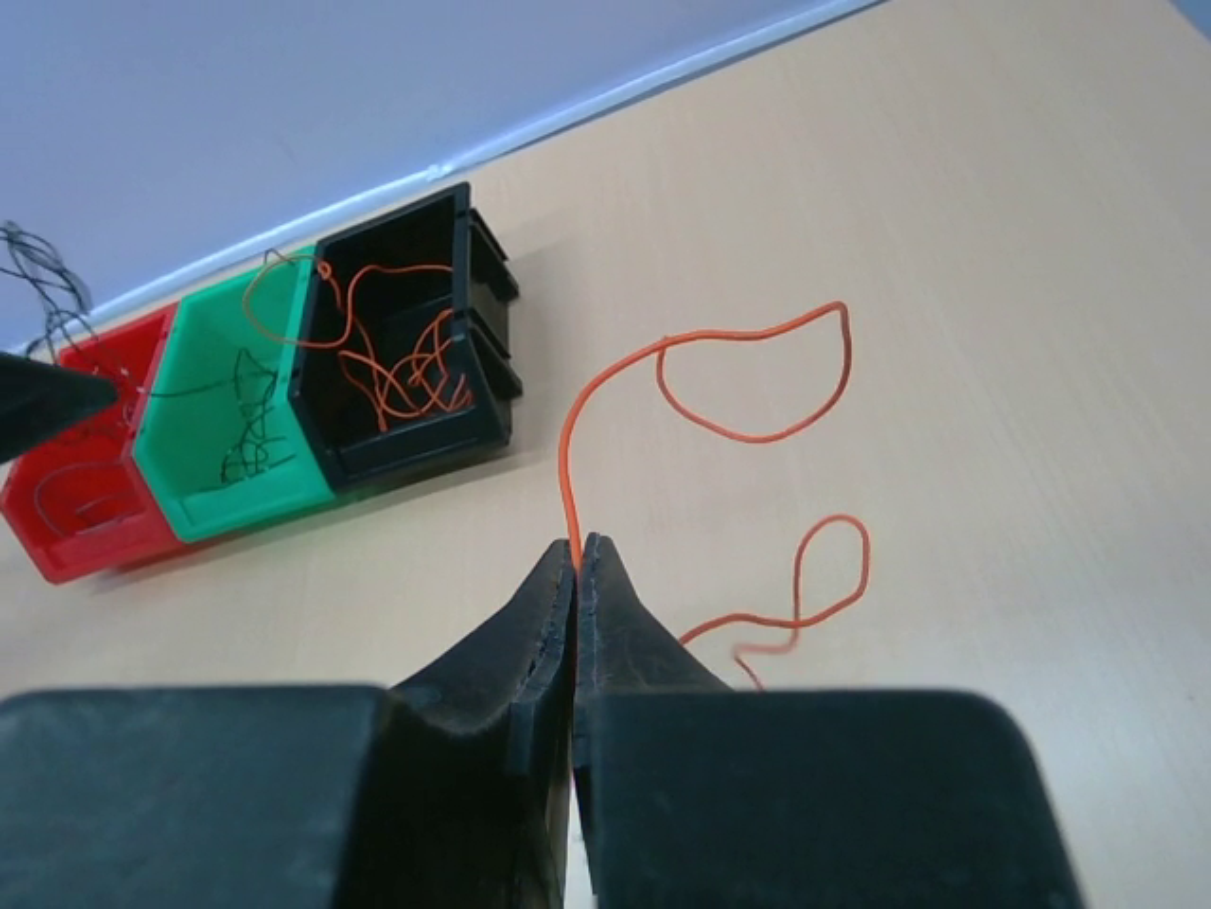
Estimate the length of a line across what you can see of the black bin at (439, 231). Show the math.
True size ≈ 15.0 cm
Opposite edges: (289, 394), (506, 305)
Apparent size = √((506 − 289)² + (394 − 305)²) = 235 px
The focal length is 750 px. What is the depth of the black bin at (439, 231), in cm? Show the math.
Depth = focal length × true size ÷ apparent size = 750 × 15.0 ÷ 235 = 47.9 cm
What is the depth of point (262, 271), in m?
0.522
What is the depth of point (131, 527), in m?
0.491
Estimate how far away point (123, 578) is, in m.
0.533
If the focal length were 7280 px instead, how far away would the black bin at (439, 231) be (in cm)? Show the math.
Depth = focal length × true size ÷ apparent size = 7280 × 15.0 ÷ 235 = 464.7 cm
